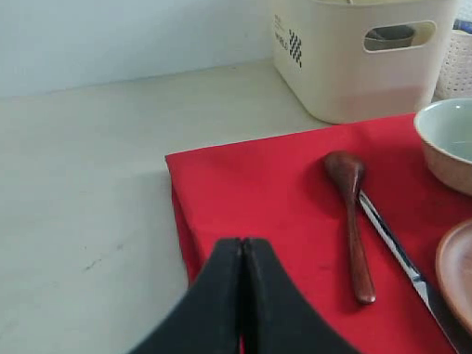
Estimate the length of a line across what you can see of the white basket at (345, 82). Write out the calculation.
Real size ≈ 22.4 cm
Edge pixels: (273, 39), (448, 39)
Size in pixels = 448 - 273 = 175 px
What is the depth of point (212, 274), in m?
0.094
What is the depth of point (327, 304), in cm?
32.6
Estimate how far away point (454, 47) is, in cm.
53.4
